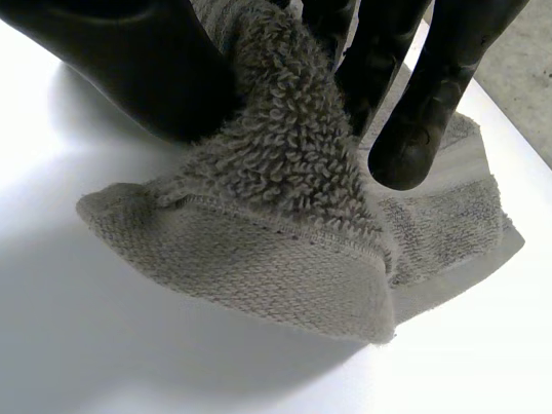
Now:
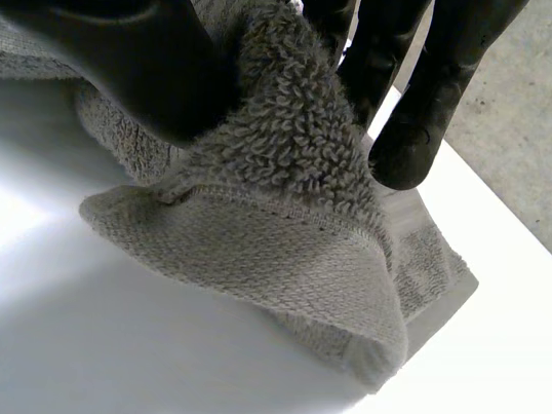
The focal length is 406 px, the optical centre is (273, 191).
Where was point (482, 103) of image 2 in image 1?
[551, 75]
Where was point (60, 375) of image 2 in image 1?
[130, 303]
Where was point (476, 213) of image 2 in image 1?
[534, 190]
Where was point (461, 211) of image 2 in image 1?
[518, 187]
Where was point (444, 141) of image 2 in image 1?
[504, 115]
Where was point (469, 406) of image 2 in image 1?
[517, 378]
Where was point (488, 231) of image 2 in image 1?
[546, 210]
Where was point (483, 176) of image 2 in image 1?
[543, 154]
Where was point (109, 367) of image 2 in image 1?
[174, 301]
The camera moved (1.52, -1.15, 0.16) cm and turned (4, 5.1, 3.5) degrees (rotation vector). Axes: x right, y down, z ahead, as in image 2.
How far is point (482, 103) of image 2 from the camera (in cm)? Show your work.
Same point in image 1: (551, 75)
Lens distortion: small
With the camera's turn undone = (551, 75) rotated by (-4, -5.1, -3.5) degrees = (490, 96)
Parallax in x = 490 - 482 = 8 px, too small to triangulate
Depth ~ 61.5 cm
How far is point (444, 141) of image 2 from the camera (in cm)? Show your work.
Same point in image 1: (504, 115)
Lens distortion: small
With the camera's turn undone = (504, 115) rotated by (-4, -5.1, -3.5) degrees = (452, 135)
Parallax in x = 452 - 444 = 8 px, too small to triangulate
Depth ~ 65.3 cm
